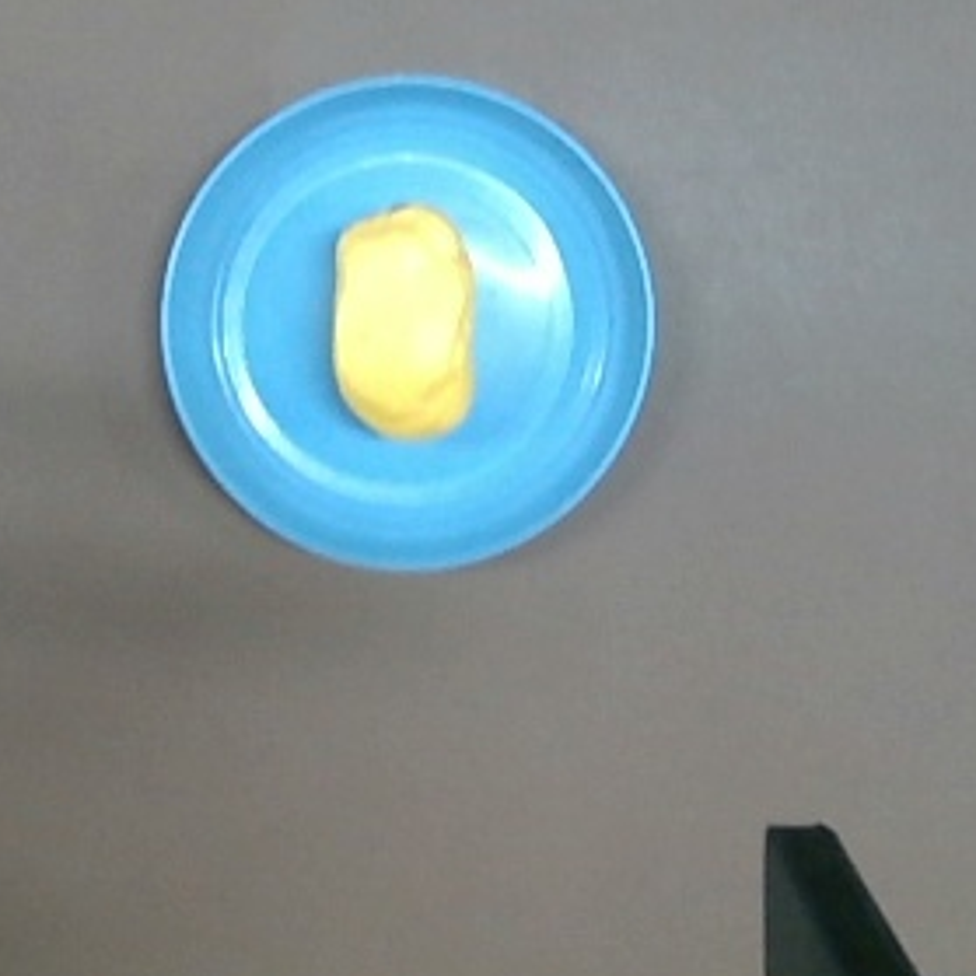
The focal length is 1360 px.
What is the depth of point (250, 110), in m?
0.561
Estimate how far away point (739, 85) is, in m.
0.568
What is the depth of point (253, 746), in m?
0.570
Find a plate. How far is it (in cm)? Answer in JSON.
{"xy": [568, 306], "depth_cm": 56.2}
